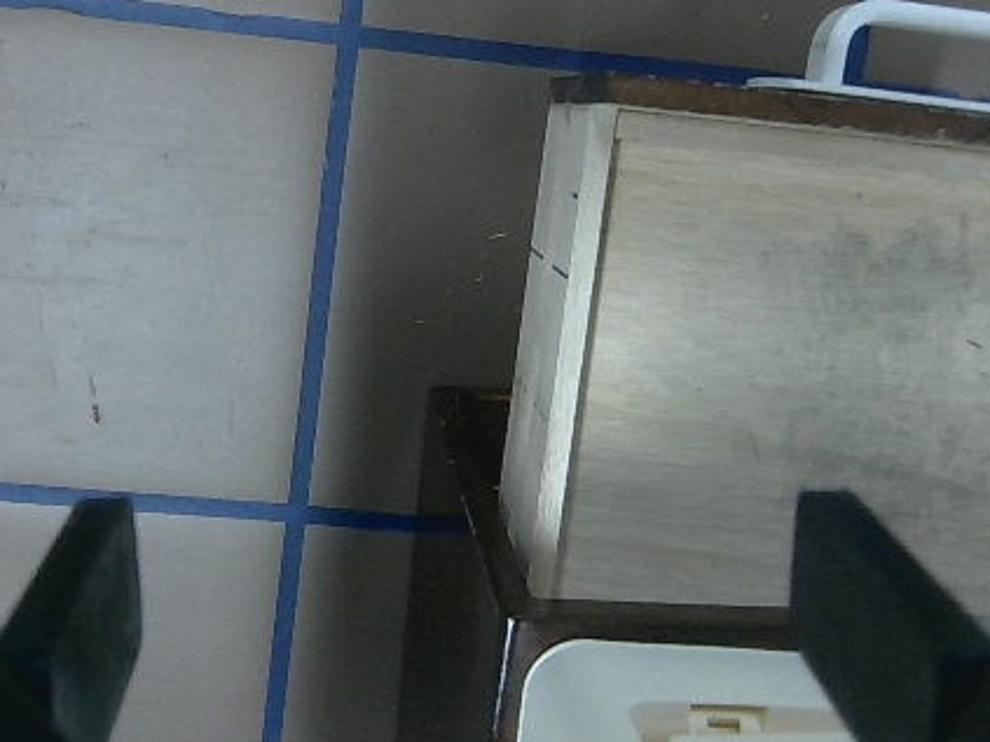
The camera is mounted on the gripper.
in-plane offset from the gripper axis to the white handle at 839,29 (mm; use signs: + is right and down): 132, -64
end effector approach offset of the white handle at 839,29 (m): 0.219
